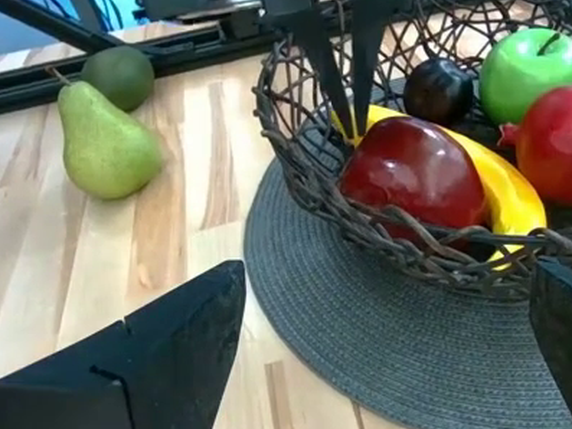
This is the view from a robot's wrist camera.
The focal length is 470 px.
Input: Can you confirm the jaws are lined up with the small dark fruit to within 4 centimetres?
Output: no
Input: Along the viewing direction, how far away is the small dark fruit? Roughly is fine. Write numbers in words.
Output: thirty-six centimetres
